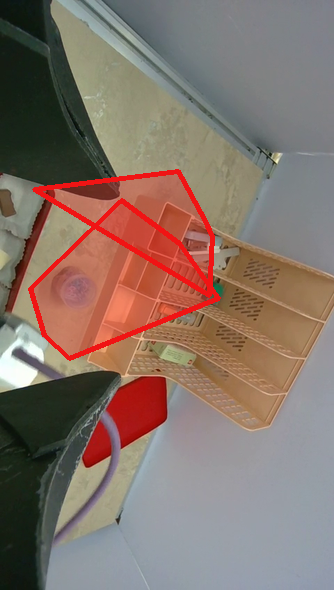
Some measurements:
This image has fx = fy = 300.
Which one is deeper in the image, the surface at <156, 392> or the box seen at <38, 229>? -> the surface at <156, 392>
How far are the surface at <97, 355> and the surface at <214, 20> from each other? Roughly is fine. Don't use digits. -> fifty-seven centimetres
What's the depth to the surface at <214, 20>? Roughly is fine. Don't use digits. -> forty centimetres
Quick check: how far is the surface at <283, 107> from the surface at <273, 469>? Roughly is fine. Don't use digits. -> seventy centimetres
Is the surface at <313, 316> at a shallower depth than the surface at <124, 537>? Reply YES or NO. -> YES
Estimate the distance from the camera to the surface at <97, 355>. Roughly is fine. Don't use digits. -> sixty-one centimetres
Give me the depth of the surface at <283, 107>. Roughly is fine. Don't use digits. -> fifty-three centimetres
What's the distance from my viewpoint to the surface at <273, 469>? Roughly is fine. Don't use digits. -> sixty-one centimetres
